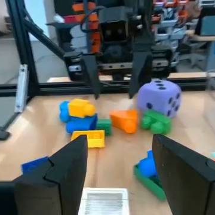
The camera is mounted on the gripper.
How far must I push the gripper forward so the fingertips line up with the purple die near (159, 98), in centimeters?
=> 31.9 centimeters
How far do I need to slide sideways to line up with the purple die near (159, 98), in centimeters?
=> 12.1 centimeters to the right
